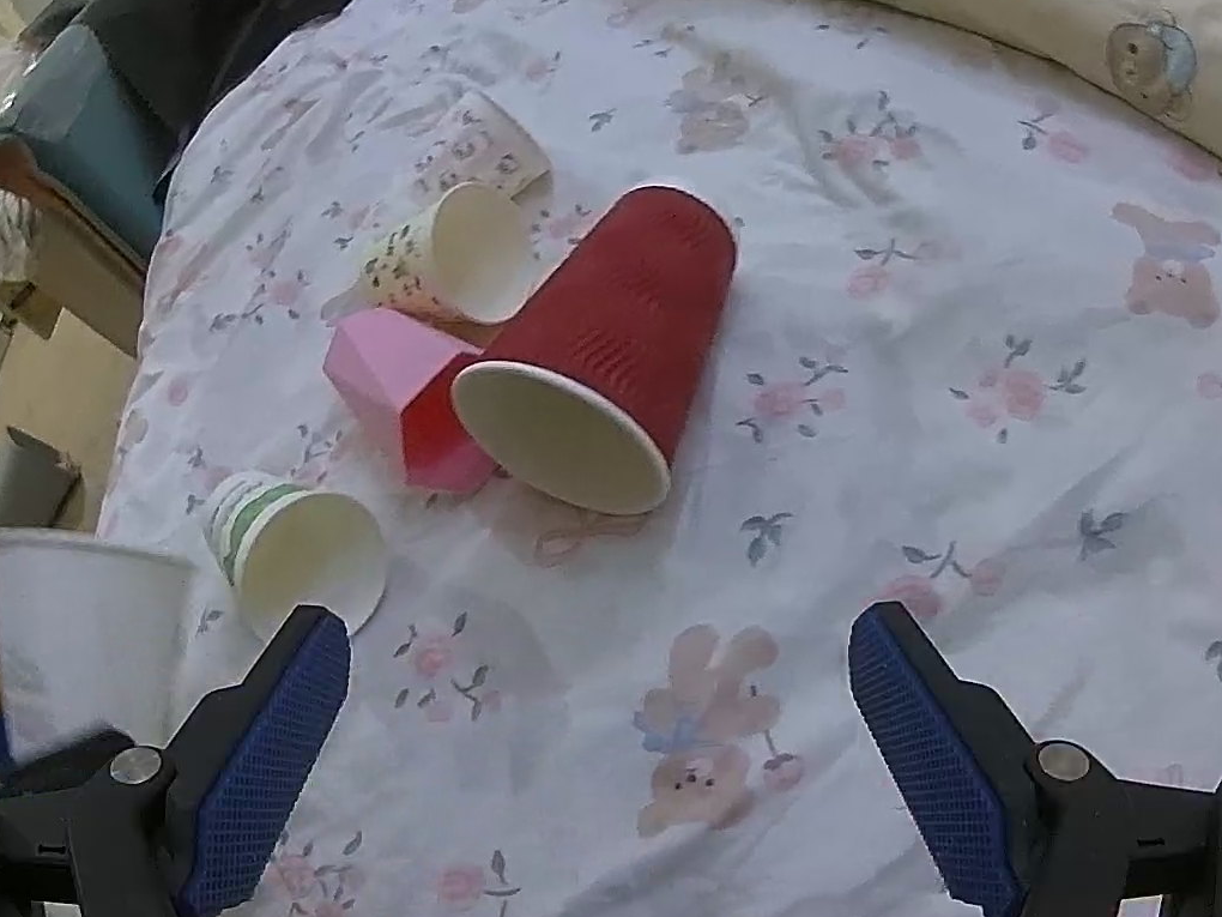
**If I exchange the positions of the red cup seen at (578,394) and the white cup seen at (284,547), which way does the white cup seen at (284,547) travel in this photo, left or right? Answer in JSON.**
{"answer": "right"}

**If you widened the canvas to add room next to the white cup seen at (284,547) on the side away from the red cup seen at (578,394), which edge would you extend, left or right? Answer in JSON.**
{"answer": "left"}

